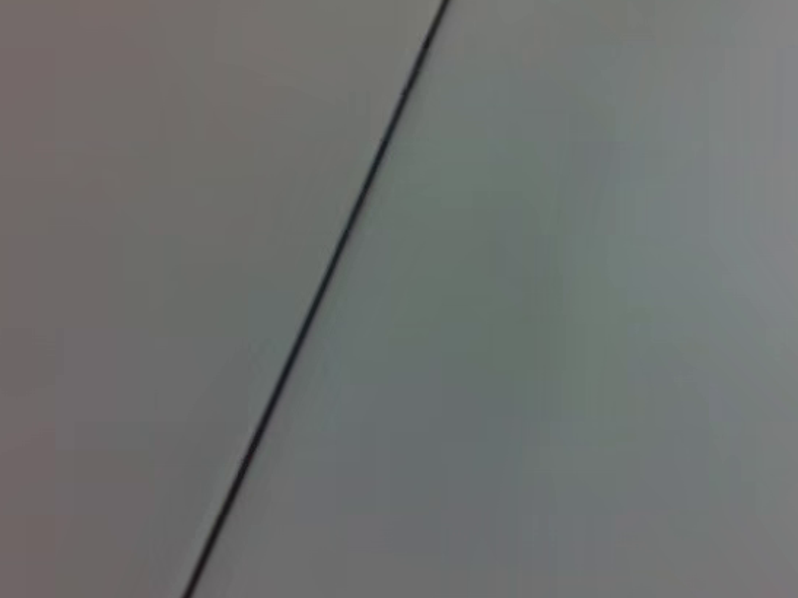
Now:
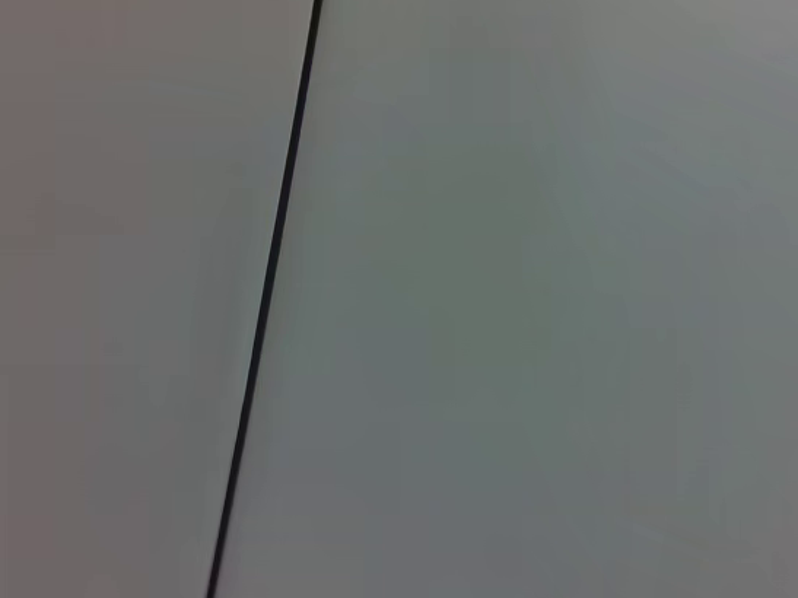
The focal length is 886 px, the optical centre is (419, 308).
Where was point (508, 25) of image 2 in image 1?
[497, 282]
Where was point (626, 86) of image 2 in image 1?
[592, 355]
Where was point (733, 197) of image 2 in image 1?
[674, 475]
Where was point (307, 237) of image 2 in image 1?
[277, 428]
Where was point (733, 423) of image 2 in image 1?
out of view
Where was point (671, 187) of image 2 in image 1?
[619, 454]
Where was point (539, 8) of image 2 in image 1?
[526, 273]
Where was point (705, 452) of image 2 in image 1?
out of view
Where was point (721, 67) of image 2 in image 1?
[678, 357]
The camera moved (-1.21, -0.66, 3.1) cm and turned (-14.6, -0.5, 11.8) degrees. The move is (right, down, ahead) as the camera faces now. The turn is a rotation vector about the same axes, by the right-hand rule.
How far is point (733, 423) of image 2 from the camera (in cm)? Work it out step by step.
Same point in image 1: out of view, so can't triangulate
Depth ≈ 40.4 cm
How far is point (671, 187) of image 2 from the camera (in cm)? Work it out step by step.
Same point in image 1: (619, 454)
Lens distortion: small
Corrected for the turn = (619, 454) rotated by (14.6, 0.5, -11.8) degrees = (629, 184)
Disparity in x = 629 − 671 = -42 px
Pixels from centre = 629 − 419 = 210 px
Depth = (focal length × move right − pixels from centre × move ahead) / disparity = (886 × (-1.21) − 210 × 3.1) / (-42) = (-1072.06 − 651) / (-42) = -1723.06 / (-42) = 41.0 cm
